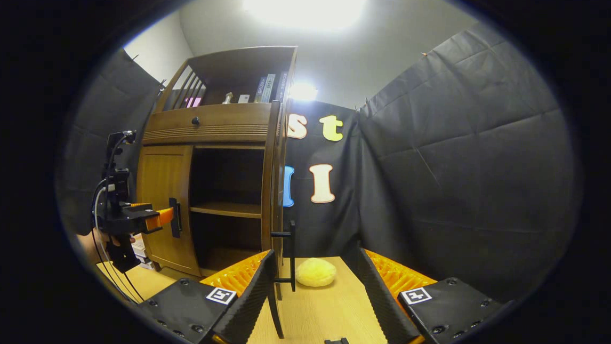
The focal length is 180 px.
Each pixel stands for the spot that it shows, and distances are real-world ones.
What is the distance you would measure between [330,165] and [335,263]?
32.18 inches

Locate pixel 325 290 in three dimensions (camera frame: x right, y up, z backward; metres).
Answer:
(0.070, -0.549, -0.543)

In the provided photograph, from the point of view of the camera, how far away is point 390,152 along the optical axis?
952 millimetres

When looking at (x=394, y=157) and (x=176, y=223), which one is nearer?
(x=176, y=223)

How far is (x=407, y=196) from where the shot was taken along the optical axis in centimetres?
76.5

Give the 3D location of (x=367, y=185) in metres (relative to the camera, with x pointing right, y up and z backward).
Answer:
(0.423, -0.107, -1.129)

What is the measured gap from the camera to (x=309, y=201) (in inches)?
50.02

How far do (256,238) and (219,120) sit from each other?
0.691m

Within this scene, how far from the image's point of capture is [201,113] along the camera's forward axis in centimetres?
48.5

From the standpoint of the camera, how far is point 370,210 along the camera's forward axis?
1.030 meters

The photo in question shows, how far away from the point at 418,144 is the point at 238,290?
3.021 feet

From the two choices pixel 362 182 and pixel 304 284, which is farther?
pixel 362 182

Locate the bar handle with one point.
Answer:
(291, 255)

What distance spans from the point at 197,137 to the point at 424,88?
3.530 feet

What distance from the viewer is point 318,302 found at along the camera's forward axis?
462 millimetres

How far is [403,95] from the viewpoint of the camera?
2.775ft

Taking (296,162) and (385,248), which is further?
(296,162)

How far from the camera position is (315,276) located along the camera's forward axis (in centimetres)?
56.7
